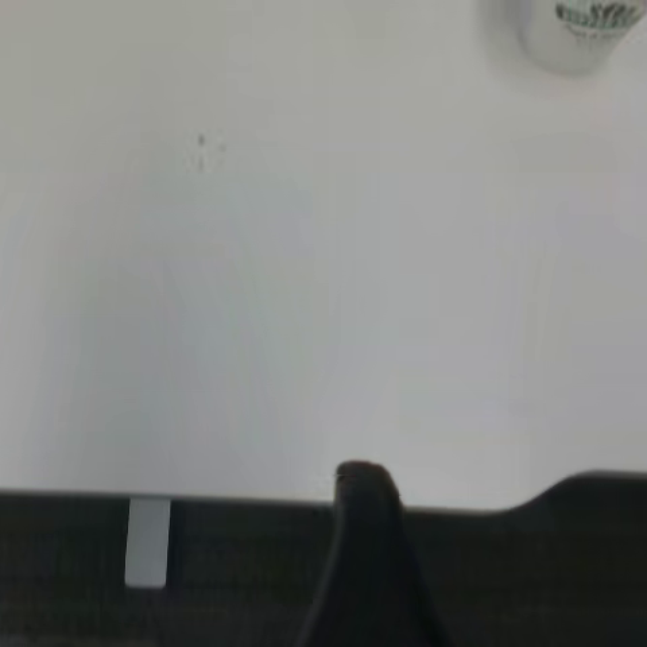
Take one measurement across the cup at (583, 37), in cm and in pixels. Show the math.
Physical span ≈ 6.9 cm
Edges: (522, 37), (623, 37)
Span in the image = 623 - 522 = 101 px
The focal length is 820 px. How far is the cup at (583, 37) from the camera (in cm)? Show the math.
Distance = focal length · physical span / span in the image = 820 · 6.9 / 101 = 56.0 cm
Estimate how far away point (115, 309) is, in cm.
51.0
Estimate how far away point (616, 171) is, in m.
0.545
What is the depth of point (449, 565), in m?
1.235
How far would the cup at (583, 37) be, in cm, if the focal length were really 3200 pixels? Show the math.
Distance = focal length · physical span / span in the image = 3200 · 6.9 / 101 = 218.6 cm
